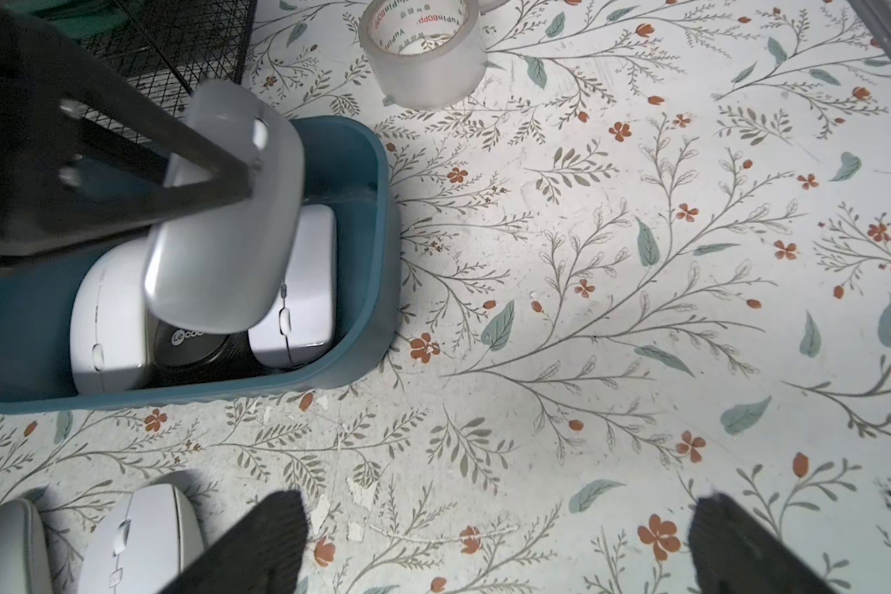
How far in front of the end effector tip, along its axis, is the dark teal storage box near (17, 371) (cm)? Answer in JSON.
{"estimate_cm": 14.4}
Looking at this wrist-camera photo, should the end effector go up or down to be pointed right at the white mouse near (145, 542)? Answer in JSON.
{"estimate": "down"}
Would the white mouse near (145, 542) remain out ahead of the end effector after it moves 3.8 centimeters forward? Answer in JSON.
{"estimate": true}
